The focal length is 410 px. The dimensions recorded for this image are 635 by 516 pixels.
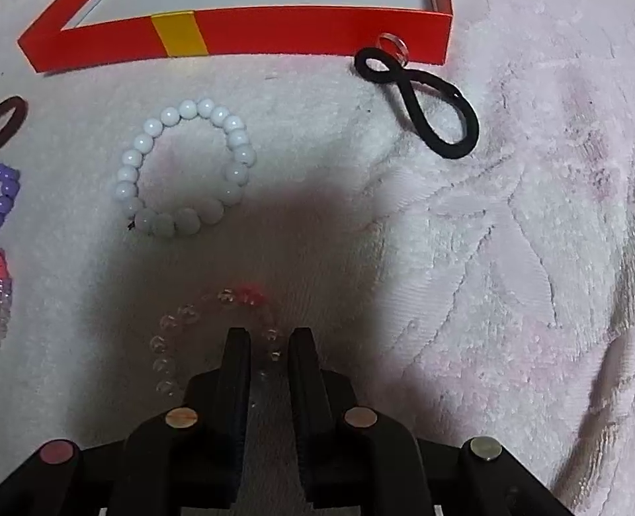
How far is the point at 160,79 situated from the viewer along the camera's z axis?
0.630 feet

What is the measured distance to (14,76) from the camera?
0.733 feet

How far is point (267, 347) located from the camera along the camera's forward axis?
12.9cm

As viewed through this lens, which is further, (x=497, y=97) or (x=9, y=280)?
(x=497, y=97)

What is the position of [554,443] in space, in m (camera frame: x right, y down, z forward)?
(0.082, 0.063, 0.110)

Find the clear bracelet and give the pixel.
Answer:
(190, 323)

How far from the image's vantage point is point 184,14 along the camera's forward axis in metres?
0.170

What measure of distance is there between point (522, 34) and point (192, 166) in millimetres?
212

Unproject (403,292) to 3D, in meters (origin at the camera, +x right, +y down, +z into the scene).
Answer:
(0.029, 0.012, 0.134)

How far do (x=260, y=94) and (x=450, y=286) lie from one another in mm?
120

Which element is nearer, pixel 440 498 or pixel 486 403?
pixel 440 498

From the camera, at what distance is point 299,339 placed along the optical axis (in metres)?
0.115

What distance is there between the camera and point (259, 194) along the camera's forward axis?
0.153 meters

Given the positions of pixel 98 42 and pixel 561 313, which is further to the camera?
pixel 98 42

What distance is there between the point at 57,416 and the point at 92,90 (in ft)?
0.587

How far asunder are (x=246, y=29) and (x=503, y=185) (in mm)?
140

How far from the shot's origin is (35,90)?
20.7cm

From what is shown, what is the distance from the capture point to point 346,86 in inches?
6.96
